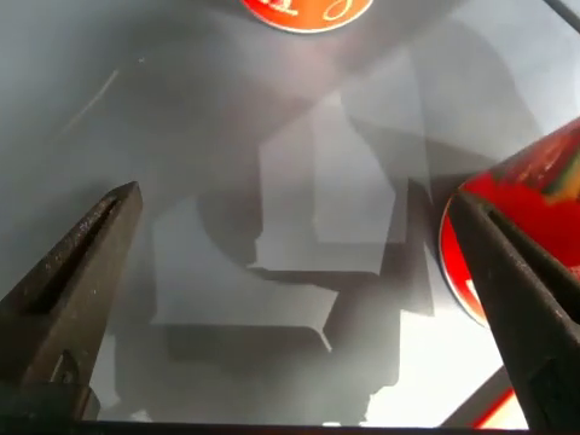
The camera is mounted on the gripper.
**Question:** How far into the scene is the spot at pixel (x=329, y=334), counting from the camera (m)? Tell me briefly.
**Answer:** From the lens, the spot at pixel (x=329, y=334) is about 0.141 m away.

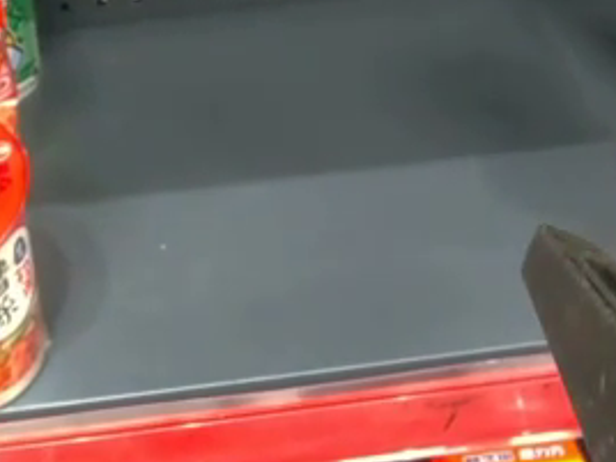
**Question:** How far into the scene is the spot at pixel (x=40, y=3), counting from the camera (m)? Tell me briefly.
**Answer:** From the lens, the spot at pixel (x=40, y=3) is about 0.482 m away.

